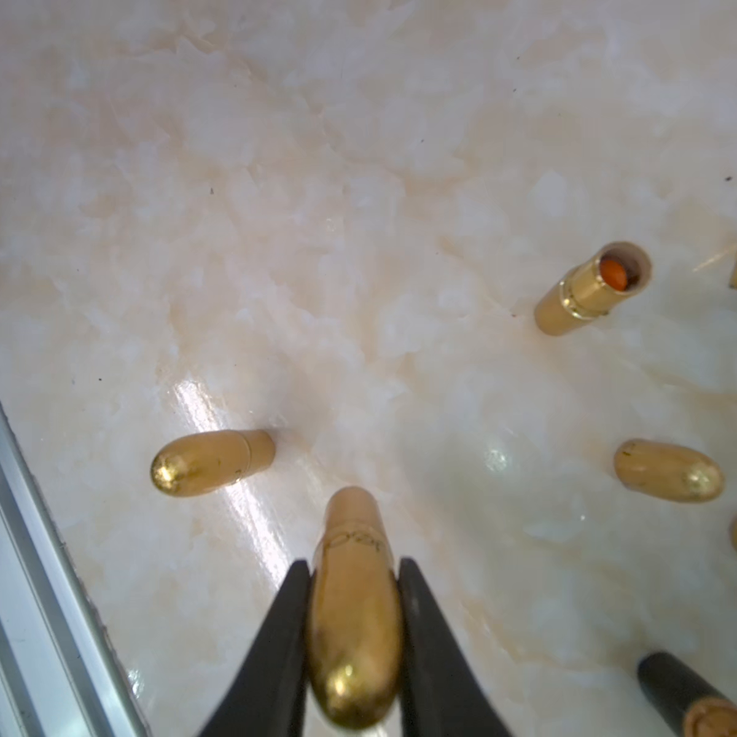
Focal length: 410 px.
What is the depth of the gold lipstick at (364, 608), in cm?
7.7
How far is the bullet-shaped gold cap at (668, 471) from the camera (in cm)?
13.7
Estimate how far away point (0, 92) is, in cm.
24.6
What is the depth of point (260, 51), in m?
0.225
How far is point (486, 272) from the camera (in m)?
0.189
